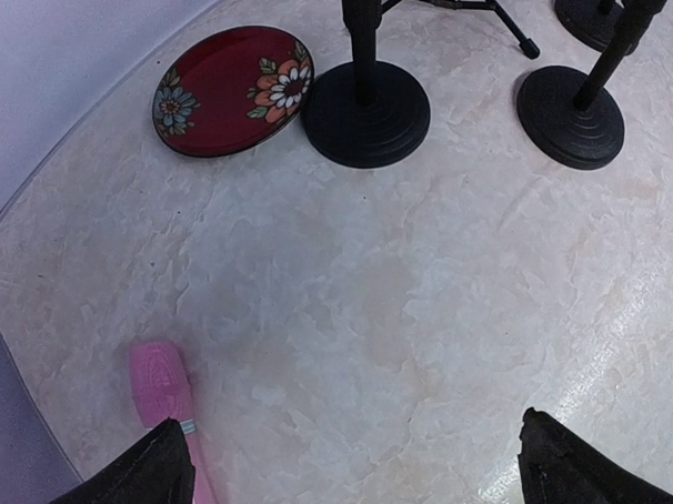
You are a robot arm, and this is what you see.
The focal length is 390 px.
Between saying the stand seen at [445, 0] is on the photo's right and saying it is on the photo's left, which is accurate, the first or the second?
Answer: the first
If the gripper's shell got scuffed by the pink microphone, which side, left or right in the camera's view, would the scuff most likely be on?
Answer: left
